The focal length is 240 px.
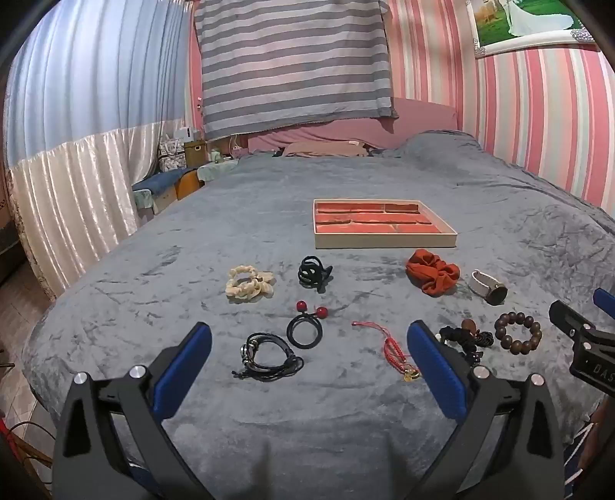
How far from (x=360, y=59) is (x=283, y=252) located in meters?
2.029

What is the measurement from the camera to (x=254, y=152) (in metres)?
1.953

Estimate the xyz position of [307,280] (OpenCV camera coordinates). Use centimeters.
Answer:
(-0.2, 4.6, 39.2)

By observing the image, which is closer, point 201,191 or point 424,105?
point 201,191

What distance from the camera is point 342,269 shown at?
42.3 centimetres

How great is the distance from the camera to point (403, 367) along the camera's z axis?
0.761 feet

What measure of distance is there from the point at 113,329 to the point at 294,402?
32.3cm

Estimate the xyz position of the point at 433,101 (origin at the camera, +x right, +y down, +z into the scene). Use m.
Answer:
(1.232, -1.489, 1.745)

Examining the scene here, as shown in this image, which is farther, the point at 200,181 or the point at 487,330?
the point at 200,181

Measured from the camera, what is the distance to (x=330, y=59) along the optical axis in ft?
5.073

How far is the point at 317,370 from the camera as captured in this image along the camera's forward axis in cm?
24.9

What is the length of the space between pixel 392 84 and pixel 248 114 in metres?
1.308

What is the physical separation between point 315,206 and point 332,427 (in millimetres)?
593

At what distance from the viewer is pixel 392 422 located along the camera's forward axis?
0.585 ft

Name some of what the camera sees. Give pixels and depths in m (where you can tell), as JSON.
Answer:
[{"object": "red string charm", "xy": [392, 348]}, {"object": "cream scrunchie", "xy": [249, 284], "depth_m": 0.363}, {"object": "shallow tray", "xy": [384, 241], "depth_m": 0.480}, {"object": "striped cloth", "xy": [296, 65], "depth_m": 1.603}, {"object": "black cord bracelet", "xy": [269, 356]}, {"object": "red-bead hair tie", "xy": [306, 327]}]

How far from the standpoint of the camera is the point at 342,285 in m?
0.385

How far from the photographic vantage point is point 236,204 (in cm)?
79.3

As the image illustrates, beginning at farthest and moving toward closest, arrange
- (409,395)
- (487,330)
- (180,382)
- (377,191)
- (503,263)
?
(377,191)
(503,263)
(487,330)
(409,395)
(180,382)
